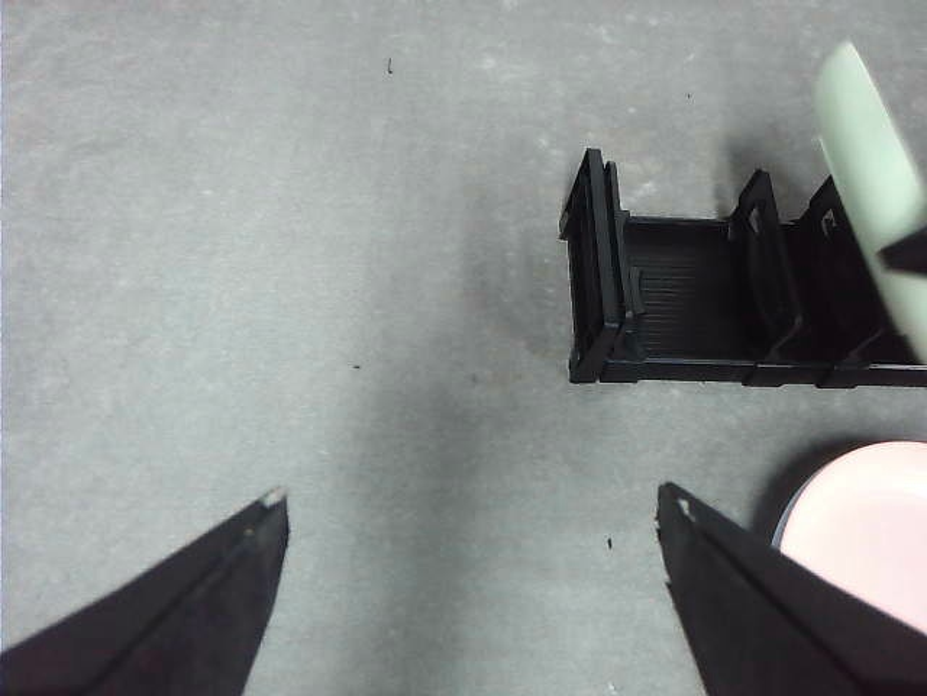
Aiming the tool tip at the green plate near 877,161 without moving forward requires 7.2 inches to the right and 1.8 inches up.
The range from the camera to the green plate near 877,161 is 11.9 inches.
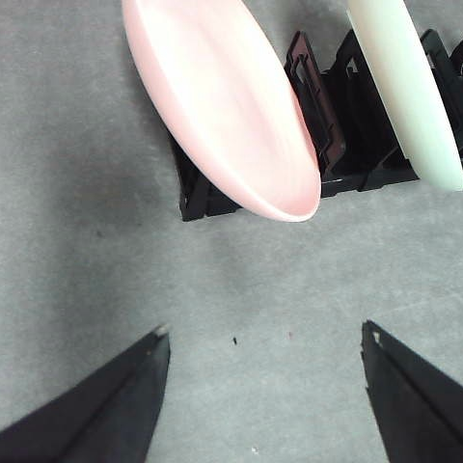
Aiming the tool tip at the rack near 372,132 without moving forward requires 3.3 inches to the right and 0.9 inches up.
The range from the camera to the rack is 14.0 inches.
